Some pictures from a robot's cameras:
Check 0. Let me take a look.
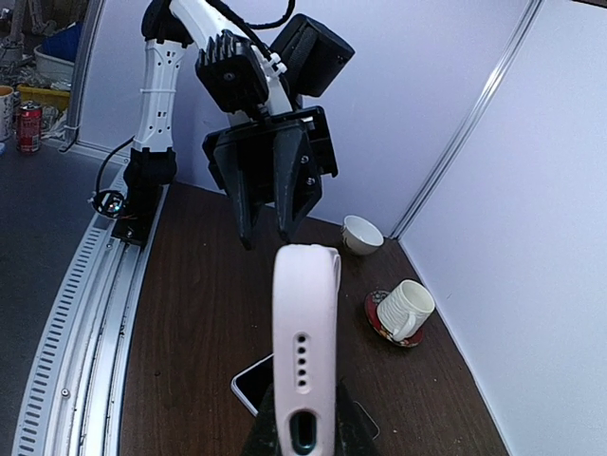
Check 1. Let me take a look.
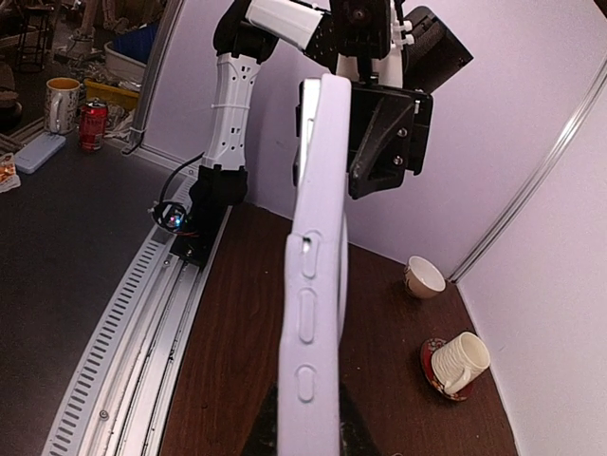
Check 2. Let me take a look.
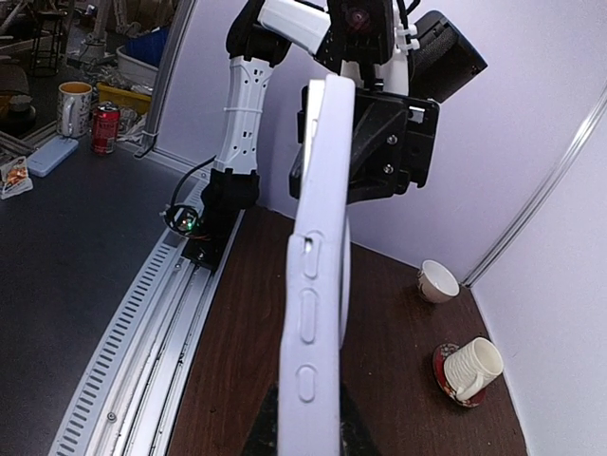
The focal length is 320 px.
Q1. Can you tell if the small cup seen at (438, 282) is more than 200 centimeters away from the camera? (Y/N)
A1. N

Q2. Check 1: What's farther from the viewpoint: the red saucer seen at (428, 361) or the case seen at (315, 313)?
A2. The red saucer, it's more distant.

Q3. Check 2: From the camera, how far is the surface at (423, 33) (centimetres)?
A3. 22.9 centimeters.

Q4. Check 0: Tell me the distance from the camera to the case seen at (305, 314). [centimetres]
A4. The case seen at (305, 314) sits about 5.5 centimeters away.

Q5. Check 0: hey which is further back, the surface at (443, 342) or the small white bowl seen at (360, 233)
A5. The small white bowl seen at (360, 233) is more distant.

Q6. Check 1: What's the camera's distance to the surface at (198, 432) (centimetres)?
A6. It's 32.4 centimeters away.

